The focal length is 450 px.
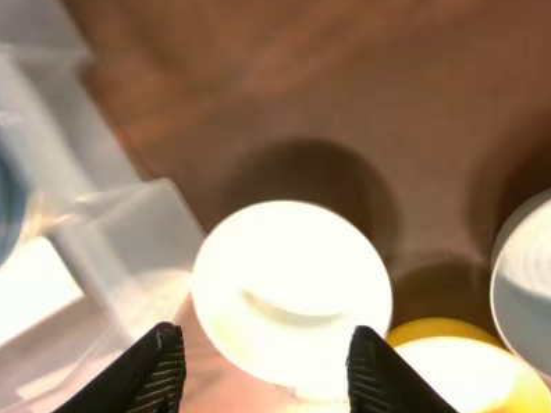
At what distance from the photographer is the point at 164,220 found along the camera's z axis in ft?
1.075

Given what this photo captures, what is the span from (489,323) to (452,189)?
9.4 centimetres

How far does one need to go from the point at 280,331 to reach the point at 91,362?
169 millimetres

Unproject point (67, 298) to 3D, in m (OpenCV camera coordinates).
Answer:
(-0.170, 0.075, 0.363)

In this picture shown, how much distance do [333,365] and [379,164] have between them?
144 millimetres

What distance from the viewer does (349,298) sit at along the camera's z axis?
31.3 cm

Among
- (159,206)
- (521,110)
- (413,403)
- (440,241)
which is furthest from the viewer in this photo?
(159,206)

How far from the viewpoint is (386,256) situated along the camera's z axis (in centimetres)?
30.5

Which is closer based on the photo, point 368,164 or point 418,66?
point 418,66

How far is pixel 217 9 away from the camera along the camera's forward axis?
28.4 centimetres

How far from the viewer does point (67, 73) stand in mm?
313

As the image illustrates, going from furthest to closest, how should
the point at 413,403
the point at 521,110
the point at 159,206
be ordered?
the point at 159,206
the point at 521,110
the point at 413,403

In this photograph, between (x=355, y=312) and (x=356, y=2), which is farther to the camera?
(x=355, y=312)

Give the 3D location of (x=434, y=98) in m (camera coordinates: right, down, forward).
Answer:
(0.096, -0.066, 0.273)

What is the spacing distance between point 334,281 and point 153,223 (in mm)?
136

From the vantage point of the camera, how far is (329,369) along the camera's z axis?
0.322m

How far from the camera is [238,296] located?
1.061 feet

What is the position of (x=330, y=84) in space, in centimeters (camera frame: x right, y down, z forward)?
(3.4, -7.7, 28.3)

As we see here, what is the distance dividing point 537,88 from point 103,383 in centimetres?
27.8

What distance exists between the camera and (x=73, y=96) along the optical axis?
315mm

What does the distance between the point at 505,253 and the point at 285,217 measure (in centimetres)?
14.0

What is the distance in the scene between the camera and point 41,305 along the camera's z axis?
371mm

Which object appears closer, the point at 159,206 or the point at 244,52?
the point at 244,52
